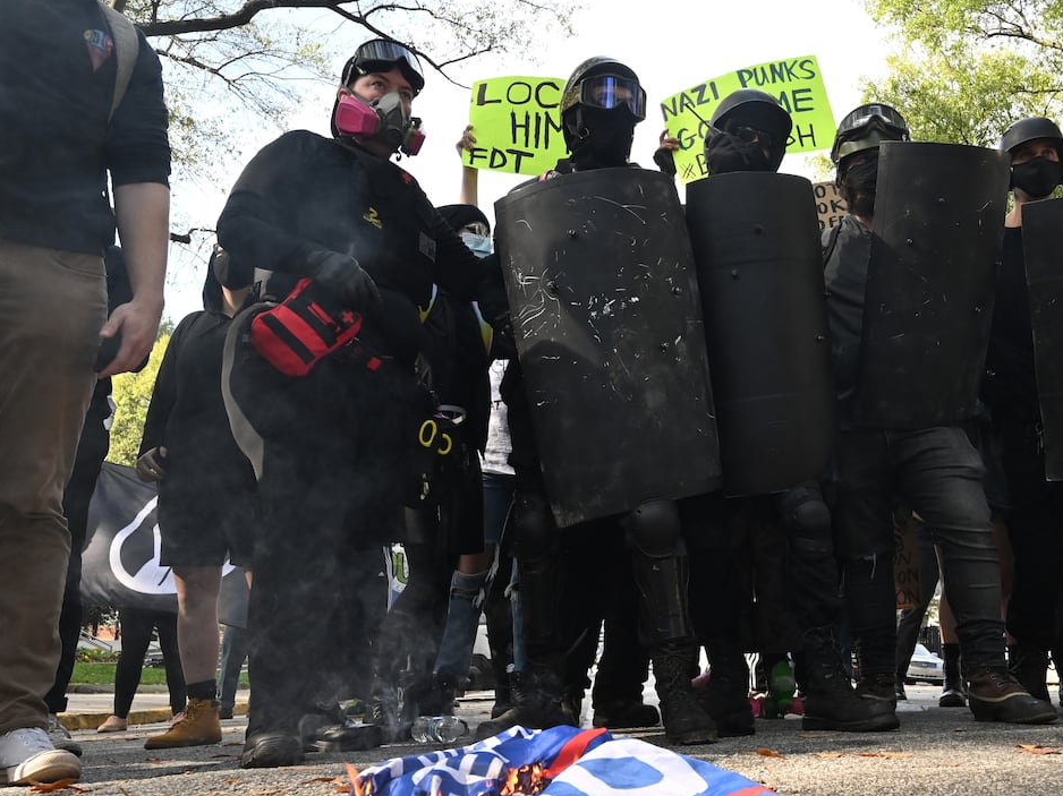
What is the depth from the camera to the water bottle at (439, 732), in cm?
392.6
